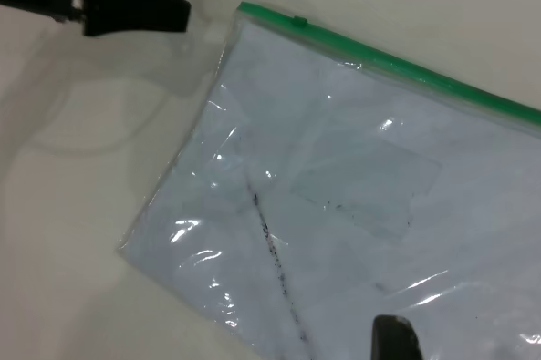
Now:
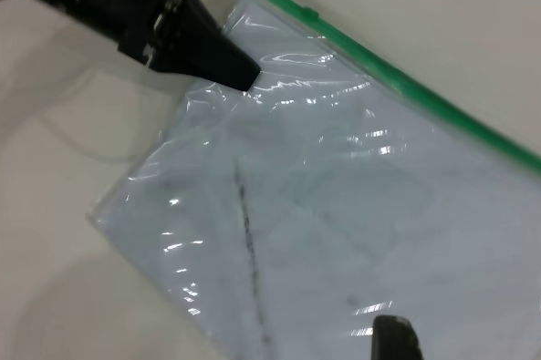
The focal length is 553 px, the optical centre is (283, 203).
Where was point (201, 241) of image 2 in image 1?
[224, 254]
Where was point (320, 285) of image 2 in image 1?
[347, 276]
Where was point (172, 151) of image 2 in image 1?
[183, 173]
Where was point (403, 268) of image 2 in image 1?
[424, 244]
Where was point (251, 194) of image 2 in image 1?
[265, 200]
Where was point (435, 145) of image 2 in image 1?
[434, 118]
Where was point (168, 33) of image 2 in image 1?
moved
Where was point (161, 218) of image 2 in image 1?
[184, 238]
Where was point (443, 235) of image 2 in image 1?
[458, 205]
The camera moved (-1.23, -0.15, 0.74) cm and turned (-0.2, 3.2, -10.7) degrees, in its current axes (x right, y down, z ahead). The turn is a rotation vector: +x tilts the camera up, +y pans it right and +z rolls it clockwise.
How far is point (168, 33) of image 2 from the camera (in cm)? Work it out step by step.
Match in image 1: it moved, so can't triangulate
Depth by eye ≈ 35.6 cm
